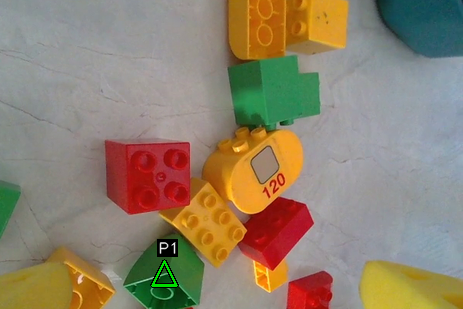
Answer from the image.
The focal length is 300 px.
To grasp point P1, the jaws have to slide left.
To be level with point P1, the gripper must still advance 4.8 centimeters.
